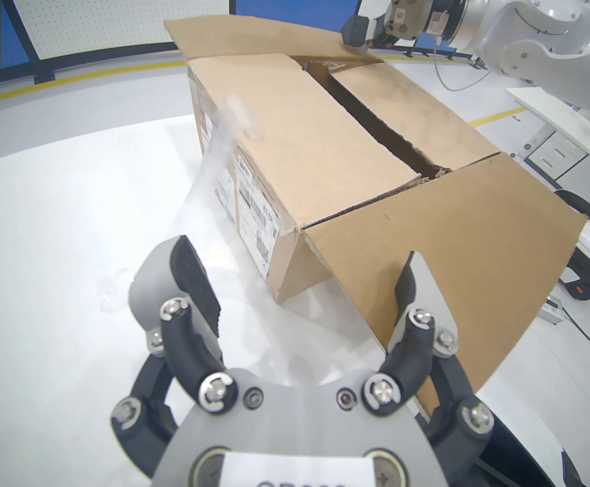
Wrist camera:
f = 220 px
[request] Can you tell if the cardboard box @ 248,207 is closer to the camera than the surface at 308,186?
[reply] no
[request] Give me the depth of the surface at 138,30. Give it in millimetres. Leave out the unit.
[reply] 1564
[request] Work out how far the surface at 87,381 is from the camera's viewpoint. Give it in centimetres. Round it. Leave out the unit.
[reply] 19
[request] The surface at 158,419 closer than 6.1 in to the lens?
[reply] yes
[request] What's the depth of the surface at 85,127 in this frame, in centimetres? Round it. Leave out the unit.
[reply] 124
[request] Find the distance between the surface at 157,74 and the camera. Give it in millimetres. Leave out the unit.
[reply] 1658
